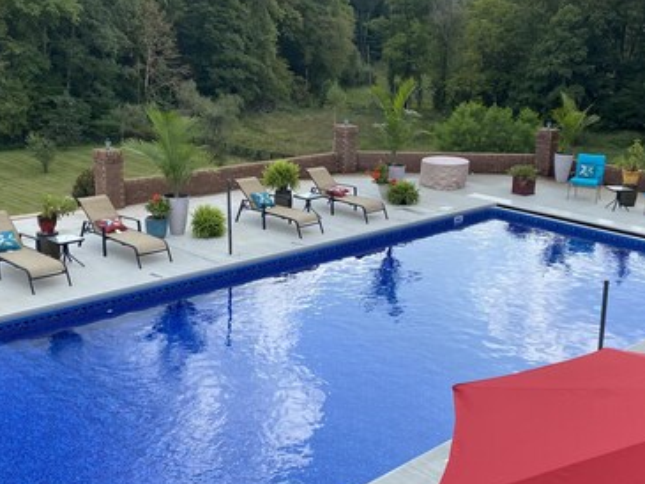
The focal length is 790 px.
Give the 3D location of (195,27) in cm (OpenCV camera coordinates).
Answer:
(-791, -1342, 4969)

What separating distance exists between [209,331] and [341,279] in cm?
285

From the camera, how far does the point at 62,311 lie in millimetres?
10515

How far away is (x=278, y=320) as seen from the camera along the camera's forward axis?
35.2ft

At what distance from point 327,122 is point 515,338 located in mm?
43642

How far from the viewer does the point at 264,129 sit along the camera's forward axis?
48.1 m

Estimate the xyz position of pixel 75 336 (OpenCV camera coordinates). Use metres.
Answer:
(-3.12, 1.20, 10.11)

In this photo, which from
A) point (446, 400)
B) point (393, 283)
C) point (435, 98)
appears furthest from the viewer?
point (435, 98)

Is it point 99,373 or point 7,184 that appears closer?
point 99,373

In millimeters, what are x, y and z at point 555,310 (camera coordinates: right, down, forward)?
(3361, 978, 11161)

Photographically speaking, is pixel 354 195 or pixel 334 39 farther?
pixel 334 39

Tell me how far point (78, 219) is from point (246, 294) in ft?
14.5

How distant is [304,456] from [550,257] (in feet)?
25.8

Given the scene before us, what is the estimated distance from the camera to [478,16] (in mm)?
47220

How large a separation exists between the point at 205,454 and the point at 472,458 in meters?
4.49

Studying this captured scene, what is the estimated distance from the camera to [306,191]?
55.5 feet

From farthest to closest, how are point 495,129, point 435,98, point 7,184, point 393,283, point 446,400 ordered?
1. point 435,98
2. point 7,184
3. point 495,129
4. point 393,283
5. point 446,400

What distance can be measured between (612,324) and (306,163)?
974 centimetres

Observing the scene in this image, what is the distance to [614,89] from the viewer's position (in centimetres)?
4238

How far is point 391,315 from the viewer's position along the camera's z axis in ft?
36.0

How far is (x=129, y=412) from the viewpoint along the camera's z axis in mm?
8169

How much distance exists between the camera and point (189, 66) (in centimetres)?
4833

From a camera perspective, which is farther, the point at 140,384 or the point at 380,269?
the point at 380,269
